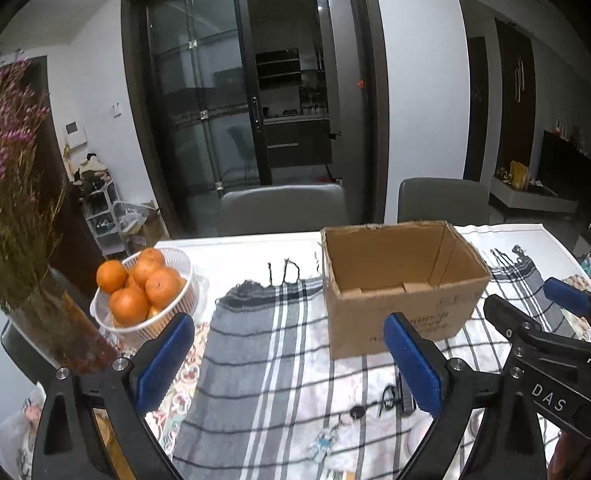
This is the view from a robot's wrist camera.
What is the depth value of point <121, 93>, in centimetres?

About 103.4 cm.

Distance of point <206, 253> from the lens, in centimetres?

About 61.3 cm.

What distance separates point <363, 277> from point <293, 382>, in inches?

About 8.8 in.

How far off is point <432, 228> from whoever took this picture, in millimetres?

About 368 mm.

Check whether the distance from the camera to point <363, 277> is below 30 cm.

No.

